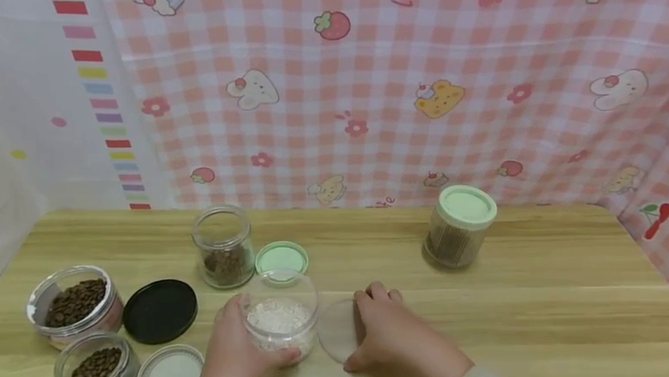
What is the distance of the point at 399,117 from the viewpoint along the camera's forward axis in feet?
2.030

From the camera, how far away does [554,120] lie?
652 mm

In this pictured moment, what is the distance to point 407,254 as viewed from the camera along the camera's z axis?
2.319 ft

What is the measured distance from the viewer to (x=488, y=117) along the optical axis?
0.623 m

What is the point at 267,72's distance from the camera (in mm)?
547

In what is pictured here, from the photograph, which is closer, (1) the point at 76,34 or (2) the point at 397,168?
(1) the point at 76,34

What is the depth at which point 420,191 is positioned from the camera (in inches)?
29.46

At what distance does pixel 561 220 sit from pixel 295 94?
1.738 feet

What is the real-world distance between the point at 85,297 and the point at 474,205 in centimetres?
55.1

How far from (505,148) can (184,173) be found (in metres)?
0.513

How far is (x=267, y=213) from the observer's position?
74.4 cm

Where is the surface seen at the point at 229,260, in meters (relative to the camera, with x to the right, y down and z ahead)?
(-0.156, 0.117, 0.644)

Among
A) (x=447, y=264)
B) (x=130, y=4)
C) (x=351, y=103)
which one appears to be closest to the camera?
(x=130, y=4)

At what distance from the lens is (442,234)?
62.8 centimetres

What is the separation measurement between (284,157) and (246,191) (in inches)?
4.25

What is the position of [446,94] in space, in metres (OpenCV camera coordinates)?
(0.153, -0.142, 0.578)

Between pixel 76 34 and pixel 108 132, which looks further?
pixel 108 132

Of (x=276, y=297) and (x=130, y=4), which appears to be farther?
(x=276, y=297)

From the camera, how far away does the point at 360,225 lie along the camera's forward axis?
746 millimetres

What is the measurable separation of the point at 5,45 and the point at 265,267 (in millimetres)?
467

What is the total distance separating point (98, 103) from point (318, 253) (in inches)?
15.82

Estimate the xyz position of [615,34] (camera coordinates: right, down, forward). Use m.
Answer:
(0.352, -0.215, 0.533)

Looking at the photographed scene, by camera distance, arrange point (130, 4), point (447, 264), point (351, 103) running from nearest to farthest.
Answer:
point (130, 4)
point (351, 103)
point (447, 264)
